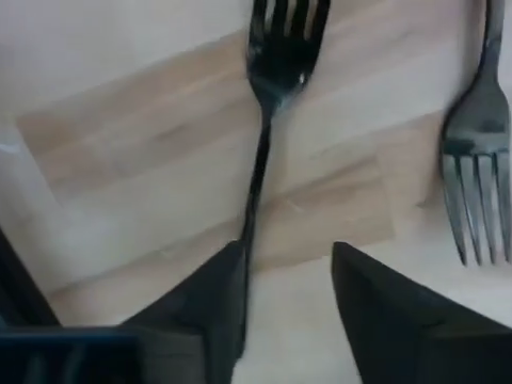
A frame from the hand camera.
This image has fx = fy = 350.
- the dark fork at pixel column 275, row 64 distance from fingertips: 6.3 cm
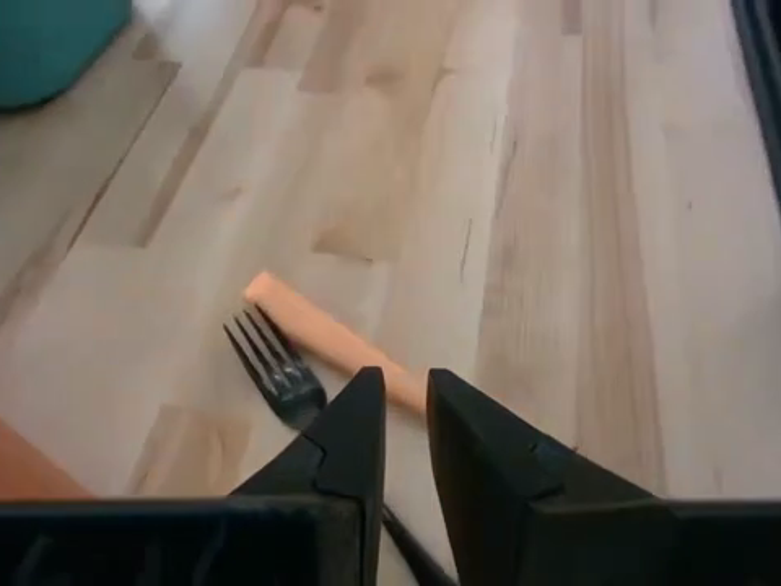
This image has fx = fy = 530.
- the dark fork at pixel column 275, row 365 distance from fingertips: 13.8 cm
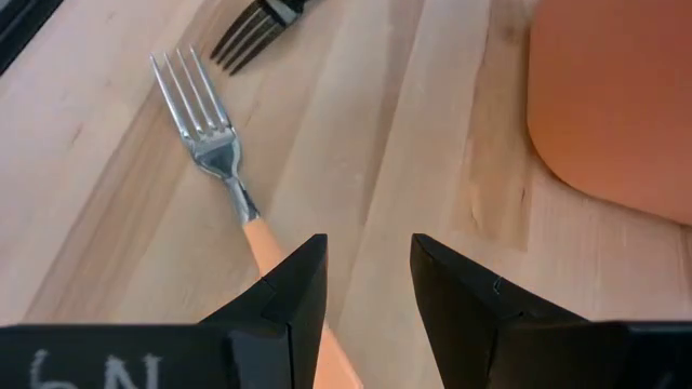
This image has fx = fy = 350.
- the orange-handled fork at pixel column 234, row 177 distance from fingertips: 8.9 cm
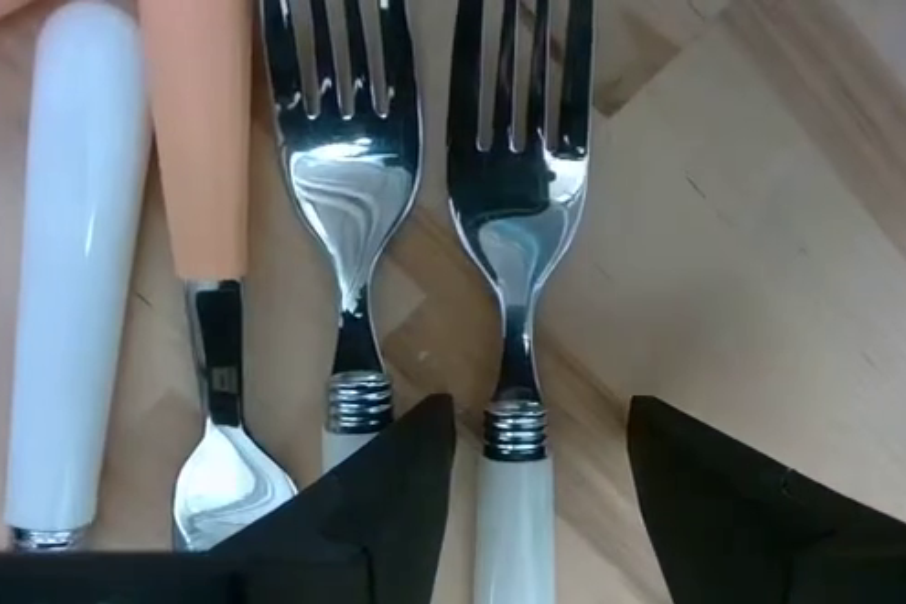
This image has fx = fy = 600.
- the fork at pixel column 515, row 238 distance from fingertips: 3.5 cm
